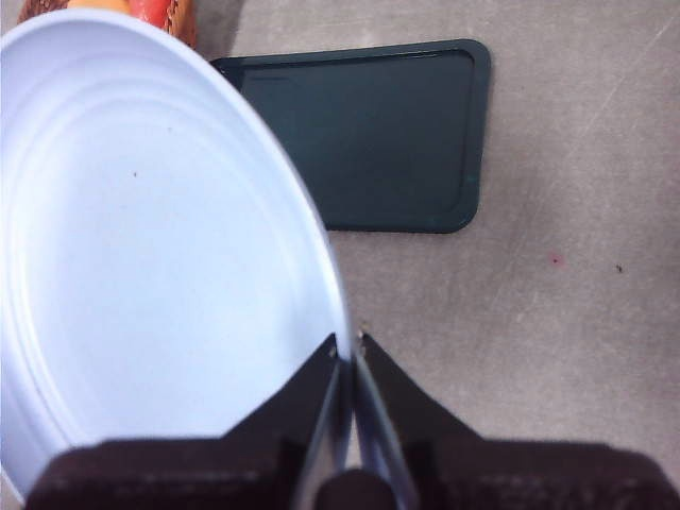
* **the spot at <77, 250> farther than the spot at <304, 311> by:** 3.5 cm
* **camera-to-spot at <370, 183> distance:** 37.4 cm
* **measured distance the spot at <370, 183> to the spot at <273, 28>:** 20.7 cm
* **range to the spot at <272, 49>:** 45.5 cm
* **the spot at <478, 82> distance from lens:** 37.4 cm
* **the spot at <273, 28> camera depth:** 46.5 cm
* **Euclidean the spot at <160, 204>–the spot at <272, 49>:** 34.1 cm
